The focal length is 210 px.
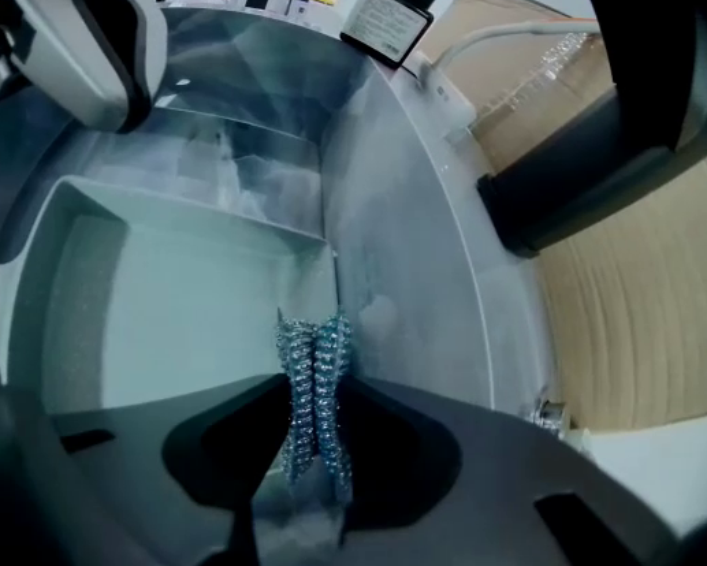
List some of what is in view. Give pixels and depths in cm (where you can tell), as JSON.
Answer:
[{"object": "pan floor", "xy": [156, 316], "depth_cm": 9.7}, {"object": "silvery wire scrubber", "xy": [307, 371]}]

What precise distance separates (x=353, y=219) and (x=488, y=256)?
3.82 inches

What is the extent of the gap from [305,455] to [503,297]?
12.3 cm

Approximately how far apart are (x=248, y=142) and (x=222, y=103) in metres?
0.06

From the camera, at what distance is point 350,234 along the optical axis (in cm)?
15.5

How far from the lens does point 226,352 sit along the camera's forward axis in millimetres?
121

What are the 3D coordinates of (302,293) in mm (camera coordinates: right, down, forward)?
(-41, 9, 164)

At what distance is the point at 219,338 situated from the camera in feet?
0.40

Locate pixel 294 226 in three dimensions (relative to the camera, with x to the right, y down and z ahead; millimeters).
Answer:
(-58, -57, 195)

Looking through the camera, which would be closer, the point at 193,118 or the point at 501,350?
the point at 501,350

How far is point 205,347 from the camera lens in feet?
0.37

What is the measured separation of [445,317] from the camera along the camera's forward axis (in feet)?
0.27

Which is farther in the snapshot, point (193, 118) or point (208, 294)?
point (193, 118)

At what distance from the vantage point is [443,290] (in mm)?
83

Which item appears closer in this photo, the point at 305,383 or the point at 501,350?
the point at 501,350

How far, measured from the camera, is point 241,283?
0.14 m

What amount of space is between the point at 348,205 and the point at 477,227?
10.3 cm

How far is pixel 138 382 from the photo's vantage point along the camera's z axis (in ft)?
0.26
